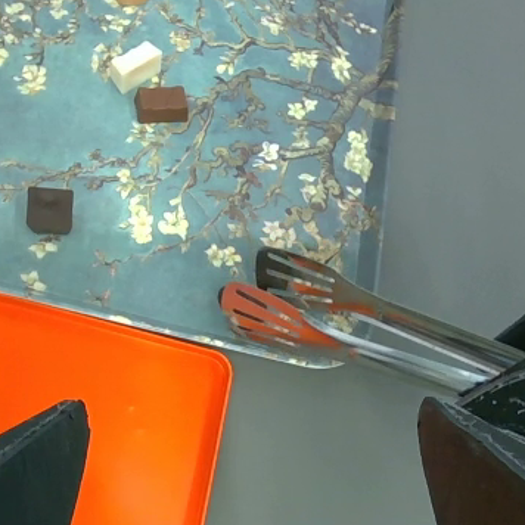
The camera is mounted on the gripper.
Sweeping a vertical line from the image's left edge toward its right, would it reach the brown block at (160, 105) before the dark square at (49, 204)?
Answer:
no
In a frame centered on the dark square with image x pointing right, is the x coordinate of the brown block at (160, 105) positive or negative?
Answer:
positive
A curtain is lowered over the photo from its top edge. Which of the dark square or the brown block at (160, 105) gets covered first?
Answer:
the brown block
